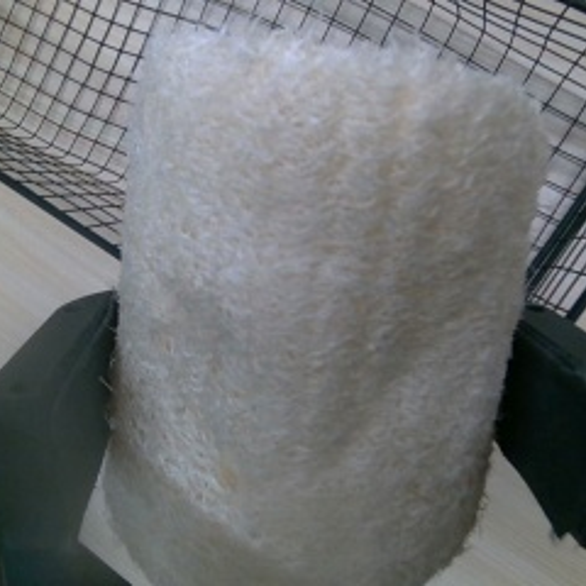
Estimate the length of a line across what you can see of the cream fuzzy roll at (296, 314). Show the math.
True size ≈ 5.5 cm
Endpoints: (119, 302), (512, 329)
Size in pixels = √((512 - 119)² + (329 - 302)²) = 394 px
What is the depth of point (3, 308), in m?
0.33
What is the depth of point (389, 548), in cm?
7.5
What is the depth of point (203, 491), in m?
0.07
